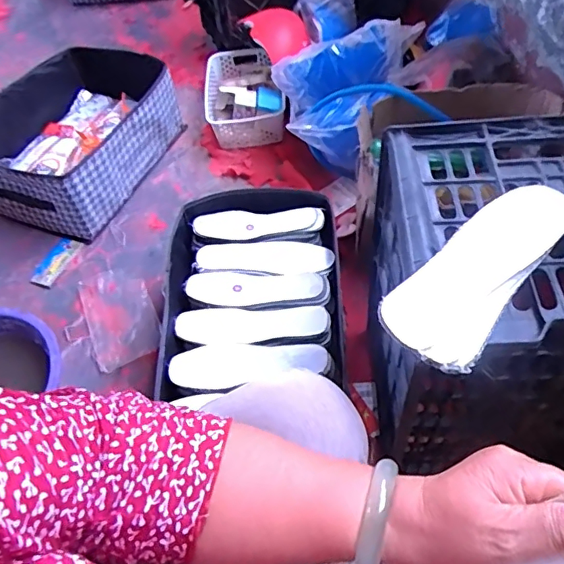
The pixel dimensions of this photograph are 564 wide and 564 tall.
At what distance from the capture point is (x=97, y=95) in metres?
1.38

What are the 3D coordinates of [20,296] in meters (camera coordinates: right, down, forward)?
(-0.560, 0.030, 1.127)

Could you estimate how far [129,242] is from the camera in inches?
46.25

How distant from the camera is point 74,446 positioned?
0.31m

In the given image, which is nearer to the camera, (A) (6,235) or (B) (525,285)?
(B) (525,285)

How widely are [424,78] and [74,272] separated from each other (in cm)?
83.6

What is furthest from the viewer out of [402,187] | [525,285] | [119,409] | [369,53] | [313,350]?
[369,53]

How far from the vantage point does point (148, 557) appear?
32.7 centimetres

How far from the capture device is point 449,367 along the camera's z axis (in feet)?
1.30

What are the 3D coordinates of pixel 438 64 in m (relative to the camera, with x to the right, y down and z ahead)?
(0.319, -0.443, 1.035)

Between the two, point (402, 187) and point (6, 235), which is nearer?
point (402, 187)

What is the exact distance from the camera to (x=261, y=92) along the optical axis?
1.30 metres

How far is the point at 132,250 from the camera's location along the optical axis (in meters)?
1.15

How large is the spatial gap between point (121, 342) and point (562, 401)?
753 mm

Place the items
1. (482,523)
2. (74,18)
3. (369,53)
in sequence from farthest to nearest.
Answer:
(74,18)
(369,53)
(482,523)

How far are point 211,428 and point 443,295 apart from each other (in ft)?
0.69

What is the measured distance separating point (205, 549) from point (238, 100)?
3.649 feet

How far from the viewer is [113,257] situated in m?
1.14

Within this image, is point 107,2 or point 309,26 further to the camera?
point 107,2

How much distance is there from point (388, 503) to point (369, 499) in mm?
12

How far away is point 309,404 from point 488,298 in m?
0.17

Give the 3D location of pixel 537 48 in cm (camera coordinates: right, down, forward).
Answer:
(50.4, -46.0, 99.4)

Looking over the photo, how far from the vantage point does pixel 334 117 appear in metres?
1.03
